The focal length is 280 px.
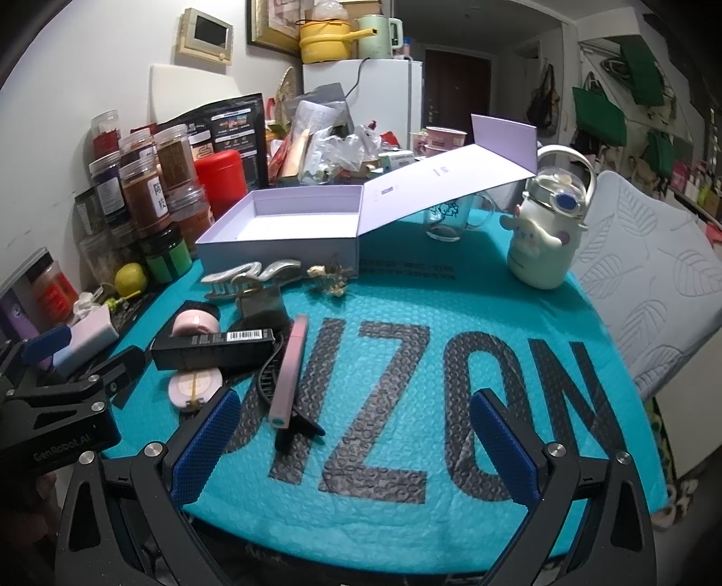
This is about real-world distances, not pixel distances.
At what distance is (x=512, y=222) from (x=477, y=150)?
0.519ft

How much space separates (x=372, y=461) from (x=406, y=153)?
61.3 cm

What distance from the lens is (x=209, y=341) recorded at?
8.74 inches

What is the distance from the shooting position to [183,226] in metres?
0.374

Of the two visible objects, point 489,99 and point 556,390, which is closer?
point 556,390

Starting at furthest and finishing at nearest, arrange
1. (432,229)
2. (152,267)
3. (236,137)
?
(236,137), (432,229), (152,267)

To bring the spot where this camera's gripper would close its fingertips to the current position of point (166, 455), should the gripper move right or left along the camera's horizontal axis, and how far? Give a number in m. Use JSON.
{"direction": "left", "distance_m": 0.057}

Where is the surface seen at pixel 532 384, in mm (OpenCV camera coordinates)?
(169, 73, 219)

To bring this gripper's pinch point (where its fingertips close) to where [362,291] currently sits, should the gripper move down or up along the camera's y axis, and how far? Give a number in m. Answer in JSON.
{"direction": "up", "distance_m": 0.055}

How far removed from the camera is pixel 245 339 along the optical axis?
231 mm

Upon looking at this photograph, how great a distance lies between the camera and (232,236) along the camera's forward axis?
0.434 m

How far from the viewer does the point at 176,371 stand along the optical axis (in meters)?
0.235

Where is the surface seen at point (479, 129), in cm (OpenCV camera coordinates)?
(20.6, -29.8, 35.9)

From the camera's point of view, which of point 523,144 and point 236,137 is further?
point 236,137

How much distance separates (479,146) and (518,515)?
0.499 meters

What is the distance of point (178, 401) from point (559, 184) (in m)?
0.464

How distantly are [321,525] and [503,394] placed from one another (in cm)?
18.4

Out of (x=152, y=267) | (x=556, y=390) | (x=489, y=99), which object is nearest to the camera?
(x=556, y=390)

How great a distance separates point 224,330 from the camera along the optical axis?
0.930 feet

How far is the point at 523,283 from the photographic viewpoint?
340mm

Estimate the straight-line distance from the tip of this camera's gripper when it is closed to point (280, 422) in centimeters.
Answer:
7.8

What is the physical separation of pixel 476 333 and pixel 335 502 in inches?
8.31

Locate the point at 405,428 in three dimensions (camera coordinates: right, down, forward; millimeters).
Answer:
(39, 93, 198)

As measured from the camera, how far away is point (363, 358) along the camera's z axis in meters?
0.251

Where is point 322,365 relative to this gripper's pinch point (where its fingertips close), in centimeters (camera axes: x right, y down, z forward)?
(-3.1, 1.6, 11.6)

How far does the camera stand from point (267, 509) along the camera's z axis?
0.478 feet

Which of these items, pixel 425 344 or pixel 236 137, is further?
pixel 236 137
